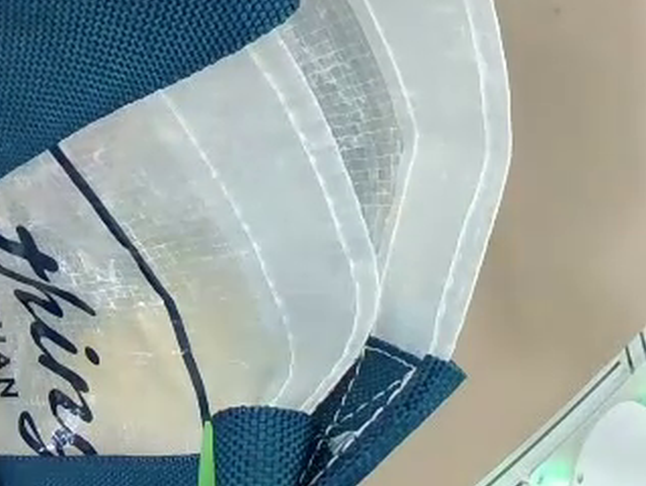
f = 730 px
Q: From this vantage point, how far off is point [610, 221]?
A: Around 563 millimetres.
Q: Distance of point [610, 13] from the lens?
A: Around 555 millimetres.
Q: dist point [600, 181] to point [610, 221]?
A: Around 35 millimetres.
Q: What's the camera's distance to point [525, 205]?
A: Around 512 millimetres.
